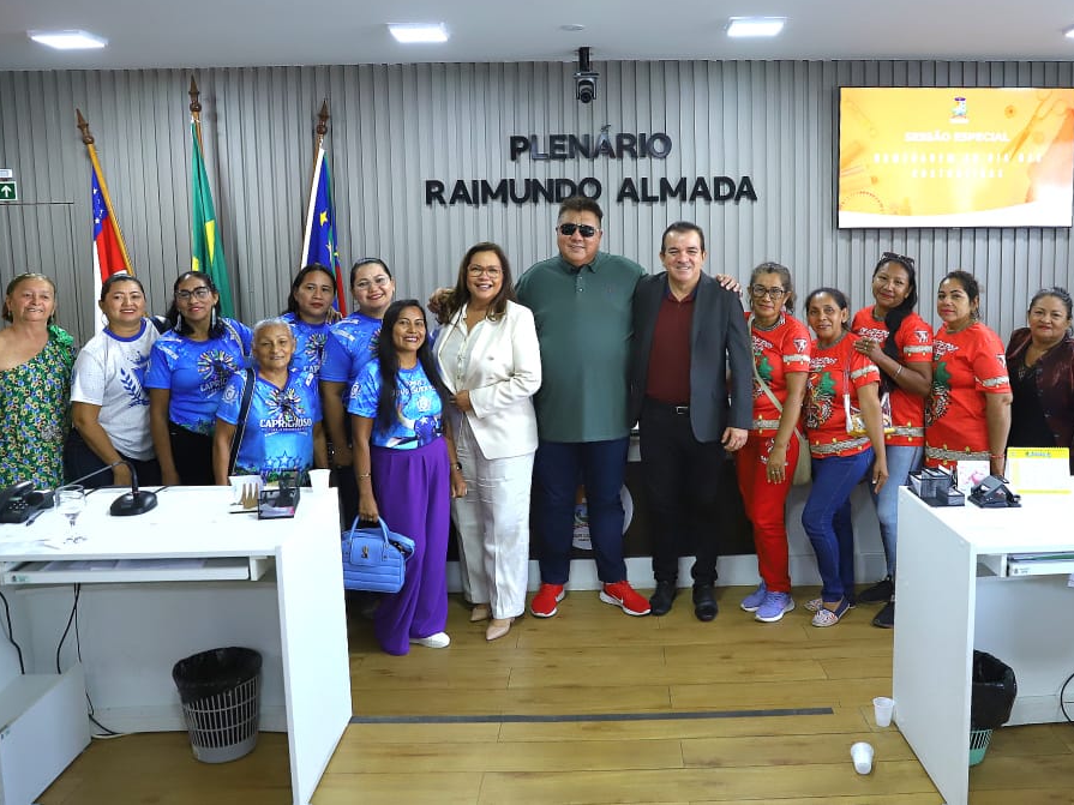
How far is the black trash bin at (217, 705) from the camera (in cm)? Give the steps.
Edge pixels: (217, 647), (217, 763)
True size across the view ≈ 36.0 cm
Size in pixels = 763 - 647 = 116 px
Focal length ≈ 830 px
Depth = focal length · true size / size in pixels = 830 · 36.0 / 116 = 257.6 cm
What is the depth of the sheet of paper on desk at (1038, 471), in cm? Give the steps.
Edge pixels: (1004, 474), (1071, 474)
True size across the view ≈ 20.9 cm
Size in pixels = 1071 - 1004 = 67 px
Depth = focal length · true size / size in pixels = 830 · 20.9 / 67 = 258.9 cm
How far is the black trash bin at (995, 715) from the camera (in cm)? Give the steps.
Edge pixels: (983, 651), (977, 765)
True size across the view ≈ 34.2 cm
Size in pixels = √((983 - 977)² + (765 - 651)²) = 114 px
Depth = focal length · true size / size in pixels = 830 · 34.2 / 114 = 249.0 cm
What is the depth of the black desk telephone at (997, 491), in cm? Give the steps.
Edge pixels: (968, 496), (1019, 496)
True size across the view ≈ 15.3 cm
Size in pixels = 1019 - 968 = 51 px
Depth = focal length · true size / size in pixels = 830 · 15.3 / 51 = 249.0 cm
